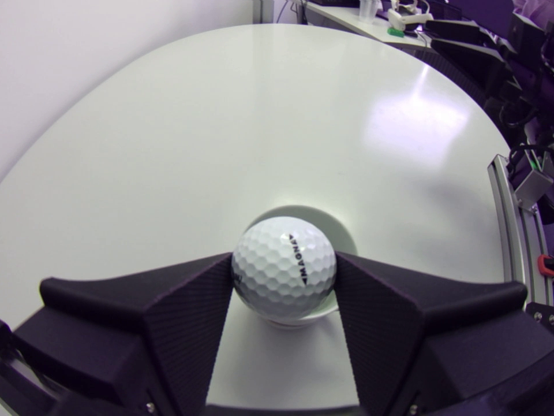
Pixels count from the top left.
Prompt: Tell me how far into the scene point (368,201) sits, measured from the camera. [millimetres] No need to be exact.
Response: 316 mm

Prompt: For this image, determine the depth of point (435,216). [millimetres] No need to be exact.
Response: 306 mm

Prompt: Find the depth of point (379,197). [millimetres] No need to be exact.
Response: 321 mm

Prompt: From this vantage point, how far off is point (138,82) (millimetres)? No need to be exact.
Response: 474 mm

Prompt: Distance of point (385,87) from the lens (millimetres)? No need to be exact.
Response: 491 mm

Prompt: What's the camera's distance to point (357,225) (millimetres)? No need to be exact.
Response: 296 mm

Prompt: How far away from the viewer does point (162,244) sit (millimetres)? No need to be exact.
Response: 272 mm

